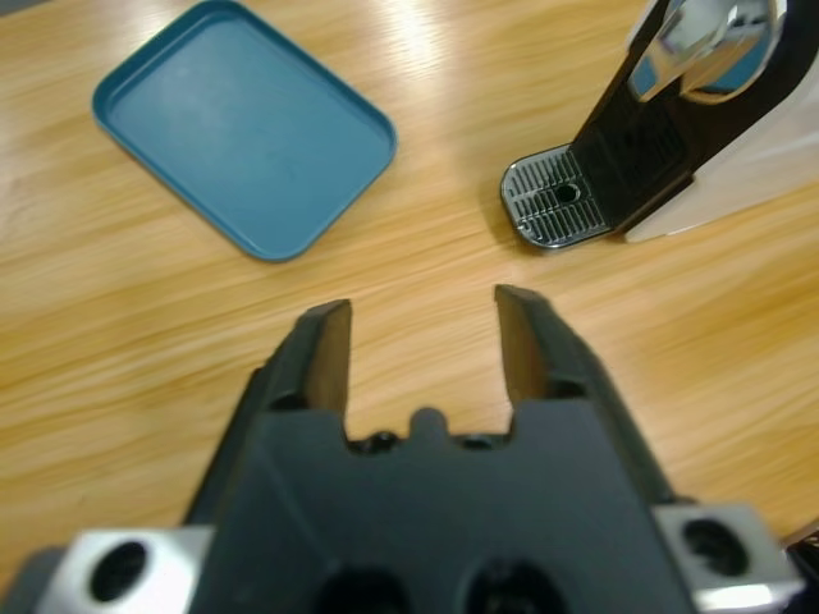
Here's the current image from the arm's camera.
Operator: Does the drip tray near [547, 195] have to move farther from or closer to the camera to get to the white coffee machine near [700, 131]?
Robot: closer
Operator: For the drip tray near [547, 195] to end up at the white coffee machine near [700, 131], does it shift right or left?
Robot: right
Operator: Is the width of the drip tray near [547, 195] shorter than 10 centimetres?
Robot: yes
